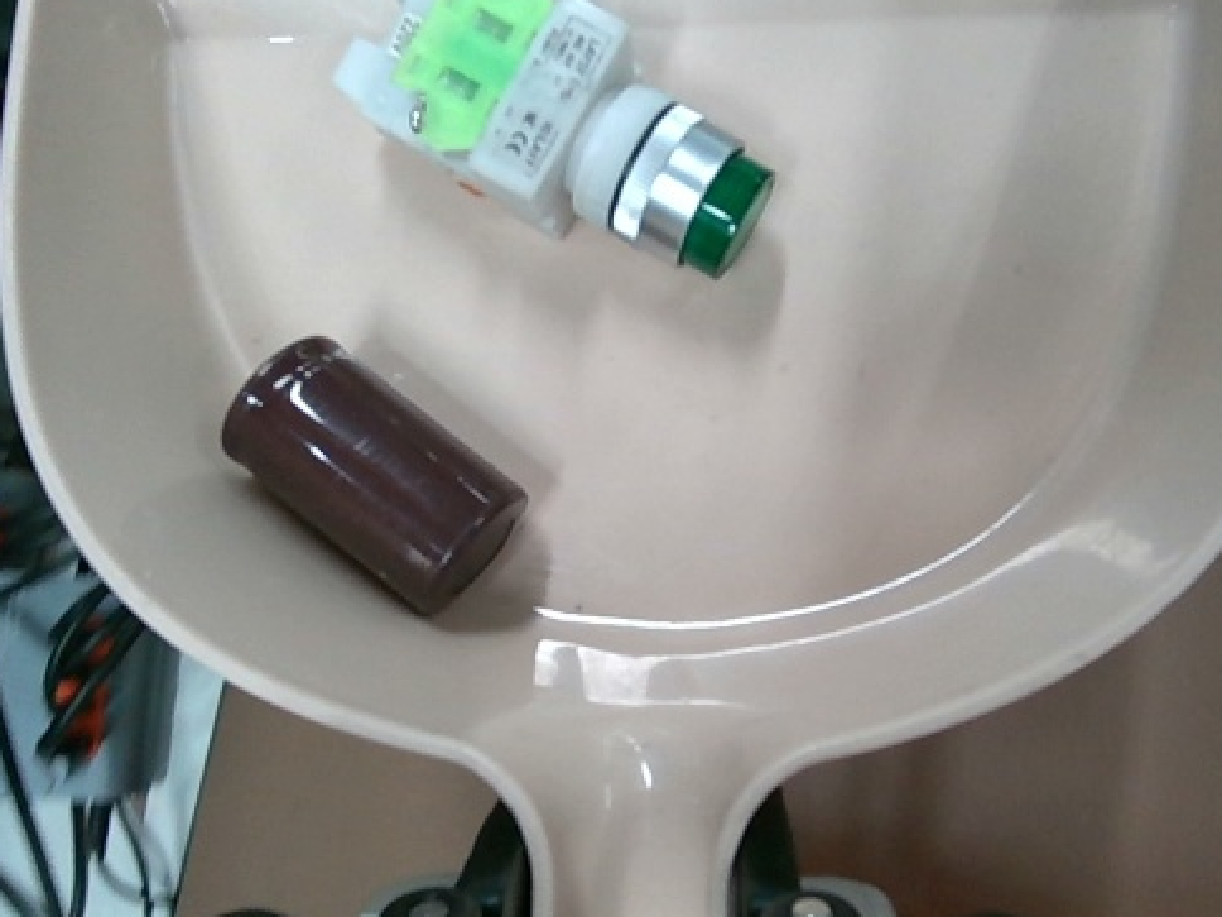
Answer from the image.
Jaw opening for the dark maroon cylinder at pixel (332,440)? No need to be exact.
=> 1 in.
